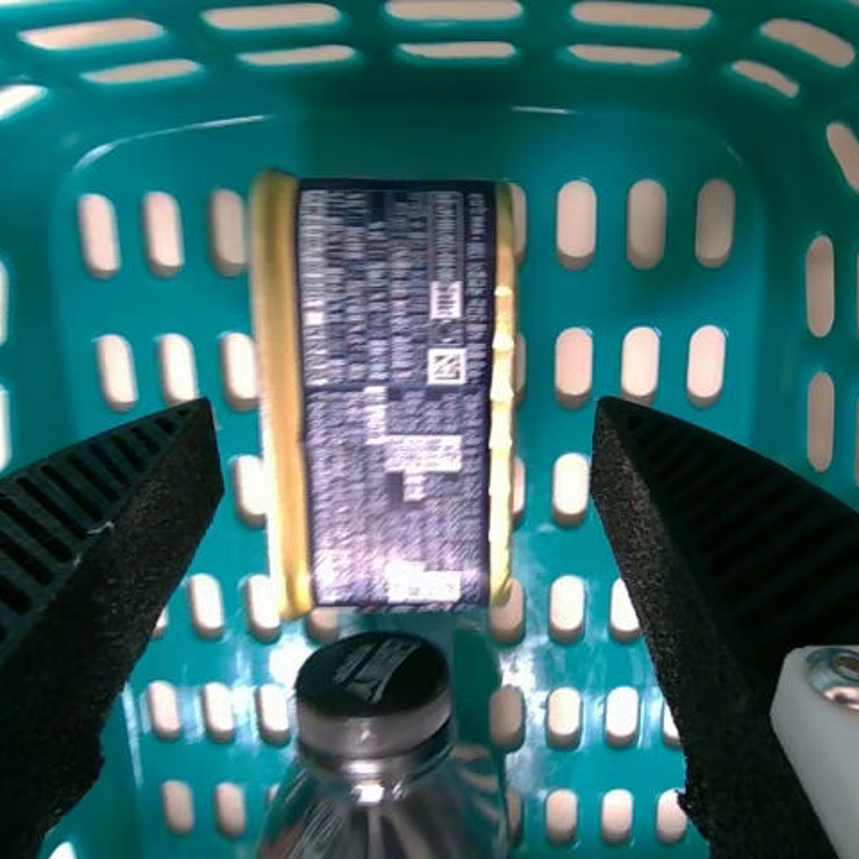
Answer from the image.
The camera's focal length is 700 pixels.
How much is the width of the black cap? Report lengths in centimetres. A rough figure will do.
Around 4 cm.

